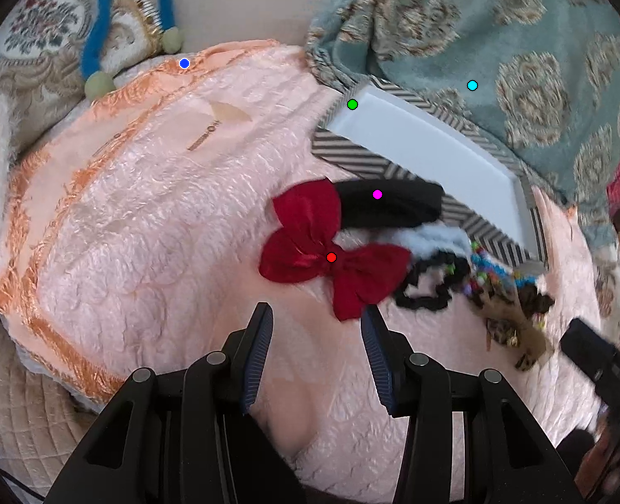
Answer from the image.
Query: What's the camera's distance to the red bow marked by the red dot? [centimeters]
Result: 17.5 cm
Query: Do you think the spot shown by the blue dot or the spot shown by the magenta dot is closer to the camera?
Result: The spot shown by the magenta dot
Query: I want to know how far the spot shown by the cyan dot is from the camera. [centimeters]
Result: 34.1 cm
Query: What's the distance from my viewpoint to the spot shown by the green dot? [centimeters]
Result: 32.3 cm
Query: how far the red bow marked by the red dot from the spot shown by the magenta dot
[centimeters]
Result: 5.5 cm
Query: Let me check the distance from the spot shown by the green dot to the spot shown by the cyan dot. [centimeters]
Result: 27.2 cm
